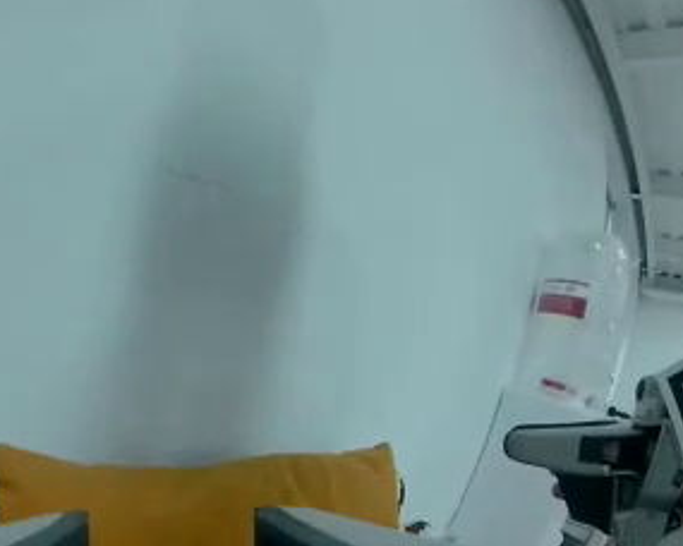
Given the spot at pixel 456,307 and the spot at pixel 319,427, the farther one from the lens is the spot at pixel 456,307.
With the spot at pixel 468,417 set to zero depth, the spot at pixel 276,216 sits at -500 millimeters.
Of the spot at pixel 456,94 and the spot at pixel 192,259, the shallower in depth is the spot at pixel 192,259.
